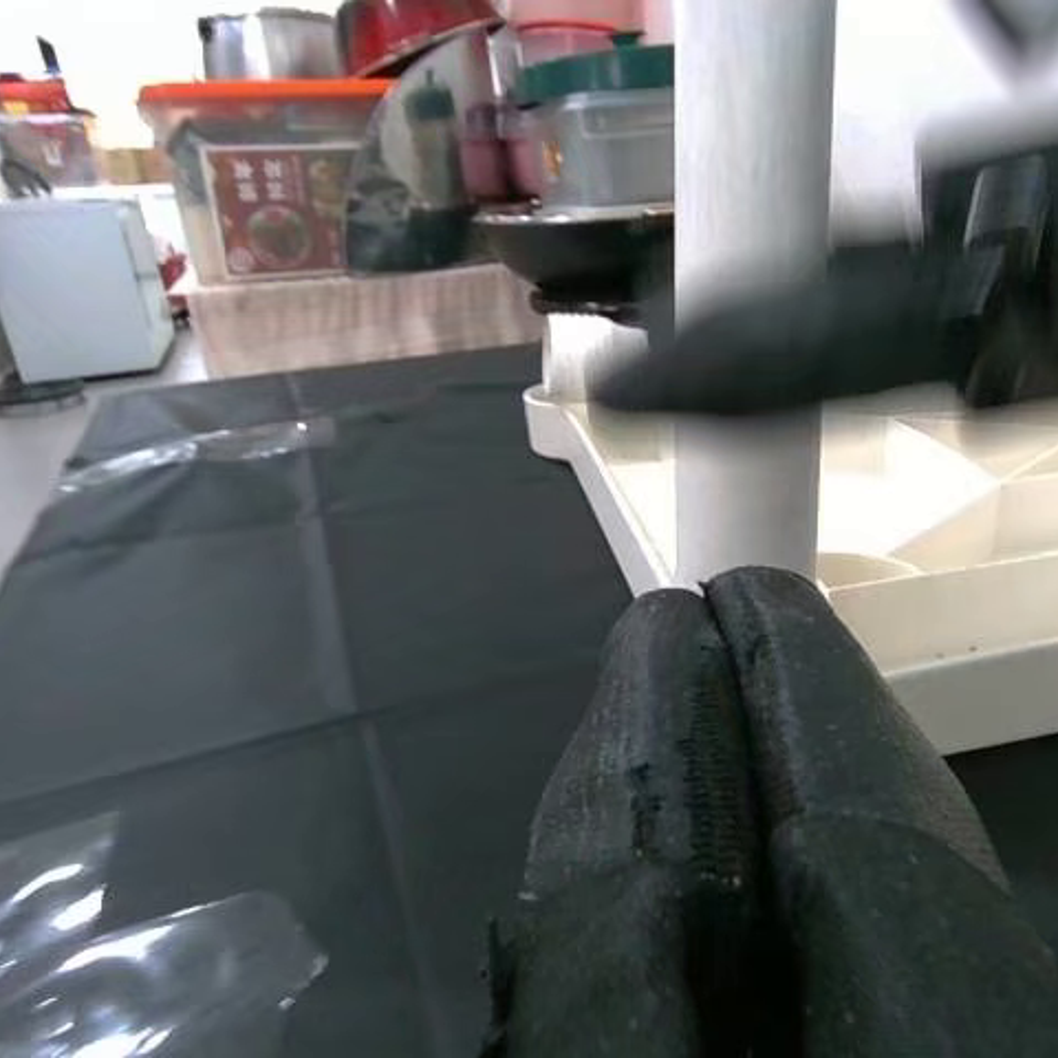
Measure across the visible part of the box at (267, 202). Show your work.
Actual size ≈ 24.1 cm
Edges: (265, 83), (269, 279)
Size in pixels = √((269 − 265)² + (279 − 83)²) = 196 px
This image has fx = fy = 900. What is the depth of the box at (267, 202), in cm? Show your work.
Depth = focal length × actual size ÷ size in pixels = 900 × 24.1 ÷ 196 = 110.7 cm
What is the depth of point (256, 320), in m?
1.17
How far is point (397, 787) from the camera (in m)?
0.27
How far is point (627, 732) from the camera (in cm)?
6.8
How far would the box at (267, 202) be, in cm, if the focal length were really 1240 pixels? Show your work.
Depth = focal length × actual size ÷ size in pixels = 1240 × 24.1 ÷ 196 = 152.5 cm
